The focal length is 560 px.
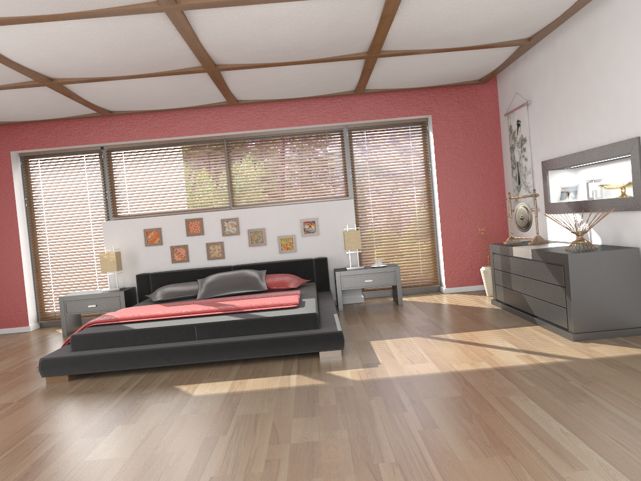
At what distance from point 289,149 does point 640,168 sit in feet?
12.8

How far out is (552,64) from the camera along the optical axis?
16.5ft

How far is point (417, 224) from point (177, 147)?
303cm

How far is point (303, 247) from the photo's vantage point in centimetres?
641

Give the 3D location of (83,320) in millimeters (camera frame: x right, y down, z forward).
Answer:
(-2862, 964, 6706)

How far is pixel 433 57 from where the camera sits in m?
4.99

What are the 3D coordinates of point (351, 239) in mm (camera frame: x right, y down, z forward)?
(342, -10, 6119)

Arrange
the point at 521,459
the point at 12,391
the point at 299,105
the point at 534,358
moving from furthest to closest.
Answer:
1. the point at 299,105
2. the point at 12,391
3. the point at 534,358
4. the point at 521,459

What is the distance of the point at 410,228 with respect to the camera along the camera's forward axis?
6696mm

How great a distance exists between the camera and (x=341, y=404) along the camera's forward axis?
296 centimetres

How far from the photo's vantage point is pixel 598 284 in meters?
3.85

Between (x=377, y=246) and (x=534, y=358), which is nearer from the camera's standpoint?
(x=534, y=358)

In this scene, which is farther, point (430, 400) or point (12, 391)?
point (12, 391)

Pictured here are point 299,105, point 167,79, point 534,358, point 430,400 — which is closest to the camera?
point 430,400

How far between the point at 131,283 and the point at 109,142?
165 centimetres

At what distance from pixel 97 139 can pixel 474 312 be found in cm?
459

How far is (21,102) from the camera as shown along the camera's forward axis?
519 centimetres

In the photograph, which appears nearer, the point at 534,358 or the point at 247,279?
the point at 534,358

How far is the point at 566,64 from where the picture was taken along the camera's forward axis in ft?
15.7

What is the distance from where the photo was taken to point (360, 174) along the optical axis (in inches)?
262

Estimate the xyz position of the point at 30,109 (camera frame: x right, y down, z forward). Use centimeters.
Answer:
(-284, -128, 543)

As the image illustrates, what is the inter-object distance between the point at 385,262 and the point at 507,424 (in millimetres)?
4239

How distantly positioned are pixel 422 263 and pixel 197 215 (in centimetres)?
273
